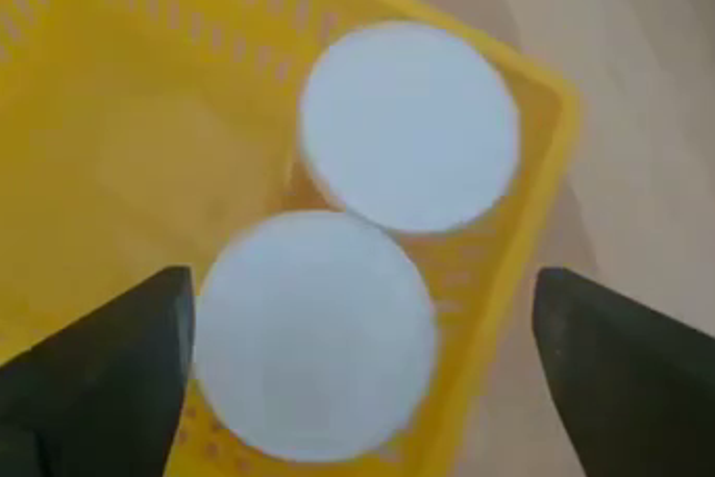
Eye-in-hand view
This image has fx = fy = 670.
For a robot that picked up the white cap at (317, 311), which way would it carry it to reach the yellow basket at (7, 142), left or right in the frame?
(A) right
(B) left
(B)
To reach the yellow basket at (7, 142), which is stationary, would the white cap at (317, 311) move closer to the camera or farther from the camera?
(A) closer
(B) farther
(B)
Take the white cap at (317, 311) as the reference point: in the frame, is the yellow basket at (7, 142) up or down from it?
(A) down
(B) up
(B)
